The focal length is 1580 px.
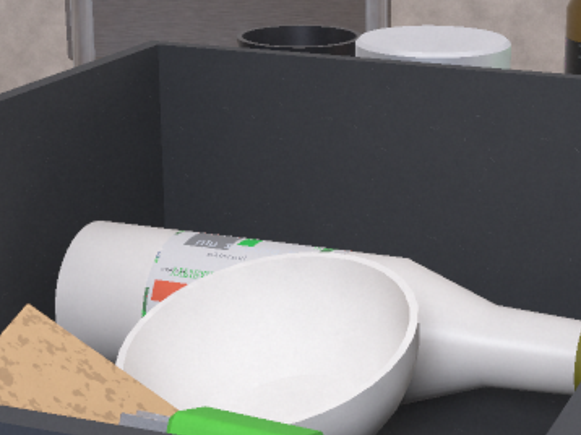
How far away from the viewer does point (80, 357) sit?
485mm

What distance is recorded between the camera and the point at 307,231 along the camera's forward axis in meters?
0.746

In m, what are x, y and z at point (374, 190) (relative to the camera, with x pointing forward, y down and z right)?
(0.726, -0.012, 0.038)

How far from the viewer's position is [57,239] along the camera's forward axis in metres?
0.687

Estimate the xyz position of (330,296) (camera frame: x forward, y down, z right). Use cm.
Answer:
(60.1, 3.0, 1.5)

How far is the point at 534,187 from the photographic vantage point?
2.274ft

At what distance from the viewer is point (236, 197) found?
75.6cm

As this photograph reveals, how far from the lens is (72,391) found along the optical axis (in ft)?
1.539

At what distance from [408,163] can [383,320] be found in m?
0.146

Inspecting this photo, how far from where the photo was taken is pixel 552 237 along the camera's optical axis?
2.284 feet

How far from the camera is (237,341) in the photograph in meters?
0.606

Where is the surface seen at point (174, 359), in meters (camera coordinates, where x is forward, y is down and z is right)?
(0.593, 0.053, -0.043)

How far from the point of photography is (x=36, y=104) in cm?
66.1

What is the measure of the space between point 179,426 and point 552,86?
29.7 centimetres
